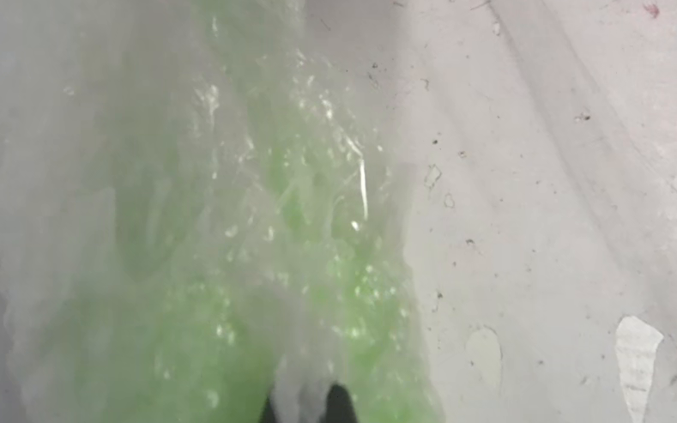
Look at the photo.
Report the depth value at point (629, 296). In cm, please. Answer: Roughly 20.1 cm.
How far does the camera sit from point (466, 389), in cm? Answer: It's 20.4 cm away.
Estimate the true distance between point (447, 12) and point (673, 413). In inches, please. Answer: Estimated: 5.6 in.
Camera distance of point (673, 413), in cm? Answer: I'd estimate 19.8 cm.
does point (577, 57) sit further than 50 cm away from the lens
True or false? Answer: False.
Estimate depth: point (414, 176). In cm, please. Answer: About 21.0 cm from the camera.
